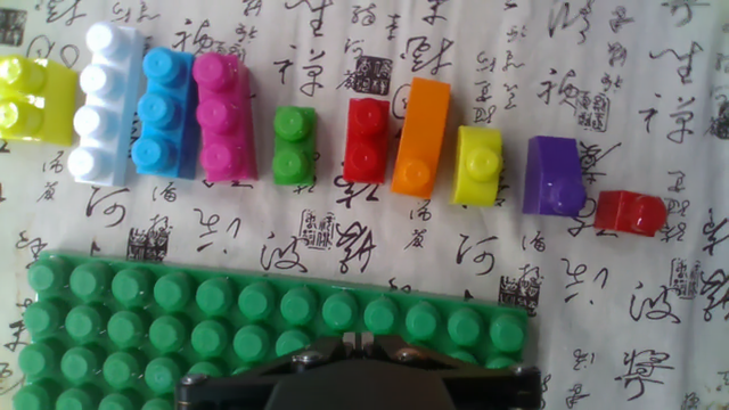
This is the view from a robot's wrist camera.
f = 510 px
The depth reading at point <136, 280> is 15 in.
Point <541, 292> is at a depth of 16 in.
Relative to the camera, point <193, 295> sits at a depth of 15 in.
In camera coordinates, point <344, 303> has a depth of 15 in.
